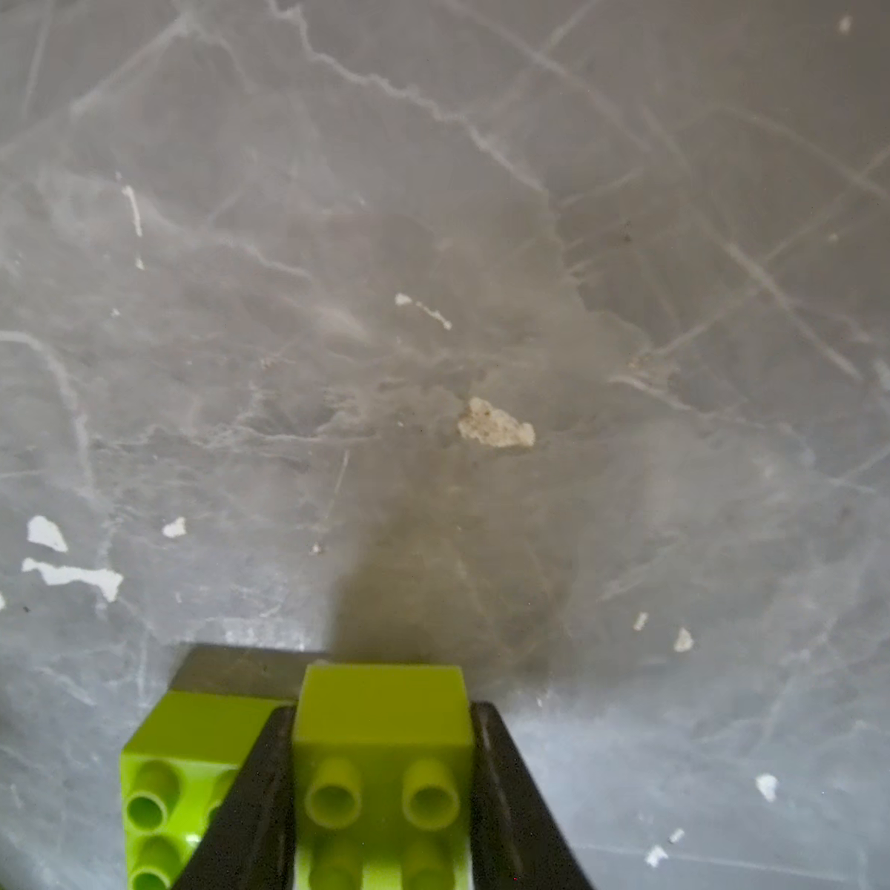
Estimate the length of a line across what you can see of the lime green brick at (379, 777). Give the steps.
True size ≈ 2.8 cm
Opposite edges: (295, 777), (471, 777)
Size in pixels = 471 − 295 = 176 px
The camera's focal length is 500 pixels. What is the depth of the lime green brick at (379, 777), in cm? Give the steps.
Depth = focal length × true size / size in pixels = 500 × 2.8 / 176 = 8.0 cm
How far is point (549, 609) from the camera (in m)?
0.11
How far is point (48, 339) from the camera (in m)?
0.11
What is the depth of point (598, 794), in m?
0.12
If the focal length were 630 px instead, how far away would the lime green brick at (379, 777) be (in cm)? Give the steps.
Depth = focal length × true size / size in pixels = 630 × 2.8 / 176 = 10.0 cm
